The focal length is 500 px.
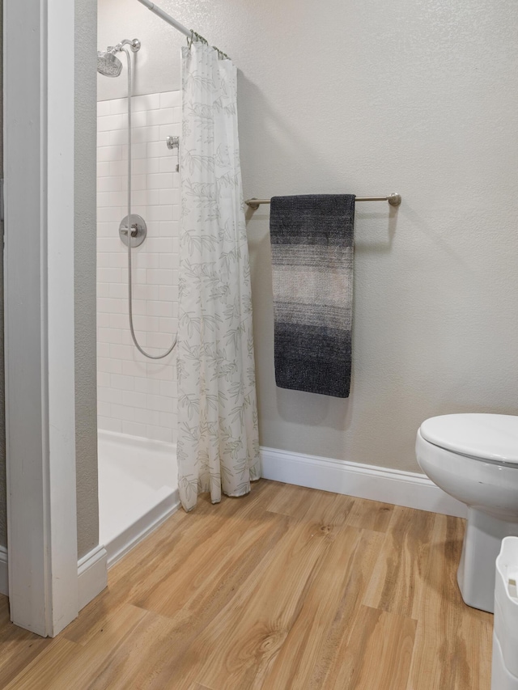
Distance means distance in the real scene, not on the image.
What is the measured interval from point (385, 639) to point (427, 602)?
0.22 metres

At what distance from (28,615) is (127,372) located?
4.48 feet

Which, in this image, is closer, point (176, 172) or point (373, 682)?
point (373, 682)

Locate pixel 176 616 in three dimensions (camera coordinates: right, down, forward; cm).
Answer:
(-23, 75, 138)

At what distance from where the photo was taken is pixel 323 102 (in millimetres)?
1996

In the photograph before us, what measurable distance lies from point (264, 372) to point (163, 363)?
0.53 meters

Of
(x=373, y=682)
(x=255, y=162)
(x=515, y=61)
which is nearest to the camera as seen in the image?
(x=373, y=682)

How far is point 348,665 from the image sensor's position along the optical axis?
48.1 inches

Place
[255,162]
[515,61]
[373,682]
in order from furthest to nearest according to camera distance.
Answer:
[255,162], [515,61], [373,682]

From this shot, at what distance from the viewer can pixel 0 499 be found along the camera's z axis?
1.44m

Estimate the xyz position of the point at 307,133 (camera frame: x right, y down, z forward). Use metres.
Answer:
(0.20, -0.87, 2.04)

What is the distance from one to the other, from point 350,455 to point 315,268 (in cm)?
81

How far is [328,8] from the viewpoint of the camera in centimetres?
195

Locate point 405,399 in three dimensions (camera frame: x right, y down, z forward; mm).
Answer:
(595, 219, 2016)

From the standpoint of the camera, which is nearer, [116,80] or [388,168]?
[388,168]

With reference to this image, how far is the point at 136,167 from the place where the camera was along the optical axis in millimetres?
2387

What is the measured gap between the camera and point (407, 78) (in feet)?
6.10

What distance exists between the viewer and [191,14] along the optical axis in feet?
7.16

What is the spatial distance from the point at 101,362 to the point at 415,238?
1.66 m

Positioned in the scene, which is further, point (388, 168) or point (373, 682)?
point (388, 168)

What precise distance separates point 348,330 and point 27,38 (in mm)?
1365

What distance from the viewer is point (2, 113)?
1.27 m

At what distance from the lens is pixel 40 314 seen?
1.21 m
